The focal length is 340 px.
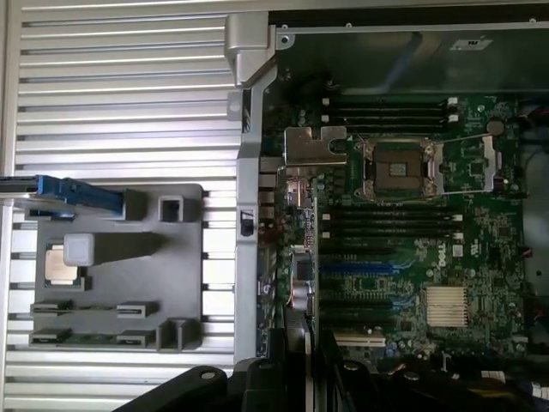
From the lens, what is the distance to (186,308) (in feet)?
1.384

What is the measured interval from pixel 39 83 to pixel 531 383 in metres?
0.686

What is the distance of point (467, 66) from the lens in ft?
1.101

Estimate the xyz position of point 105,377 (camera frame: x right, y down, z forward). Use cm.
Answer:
(-21.6, 21.4, 42.8)

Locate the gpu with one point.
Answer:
(310, 257)

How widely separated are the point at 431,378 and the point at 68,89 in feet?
1.742

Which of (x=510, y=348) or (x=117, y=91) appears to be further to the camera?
(x=117, y=91)

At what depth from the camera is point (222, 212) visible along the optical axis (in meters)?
0.434

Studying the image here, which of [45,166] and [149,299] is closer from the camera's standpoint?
[149,299]

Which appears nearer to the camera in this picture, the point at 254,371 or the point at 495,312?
the point at 254,371

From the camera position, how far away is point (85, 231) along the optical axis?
0.436 metres

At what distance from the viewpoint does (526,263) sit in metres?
0.385

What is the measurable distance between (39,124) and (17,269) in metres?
0.199

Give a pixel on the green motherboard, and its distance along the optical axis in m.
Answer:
(412, 257), 0.394 m

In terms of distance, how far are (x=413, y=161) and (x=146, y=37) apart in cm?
38.5

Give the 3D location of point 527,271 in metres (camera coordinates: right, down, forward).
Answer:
(0.293, 0.071, 0.384)

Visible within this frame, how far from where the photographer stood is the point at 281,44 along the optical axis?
0.877ft

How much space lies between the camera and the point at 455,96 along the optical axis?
1.315 ft

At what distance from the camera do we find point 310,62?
326 mm
